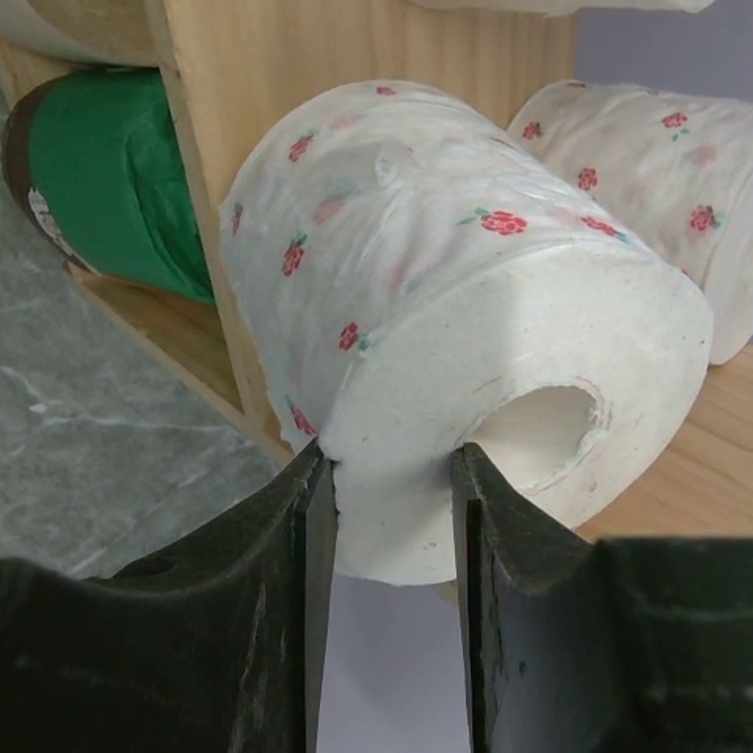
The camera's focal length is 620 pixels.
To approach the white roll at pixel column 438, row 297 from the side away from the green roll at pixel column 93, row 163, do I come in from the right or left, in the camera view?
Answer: Right.
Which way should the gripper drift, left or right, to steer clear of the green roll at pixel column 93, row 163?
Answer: Right.
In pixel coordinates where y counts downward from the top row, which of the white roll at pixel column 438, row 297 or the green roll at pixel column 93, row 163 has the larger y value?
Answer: The white roll.
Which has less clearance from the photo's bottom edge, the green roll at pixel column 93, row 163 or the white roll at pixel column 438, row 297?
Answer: The white roll.
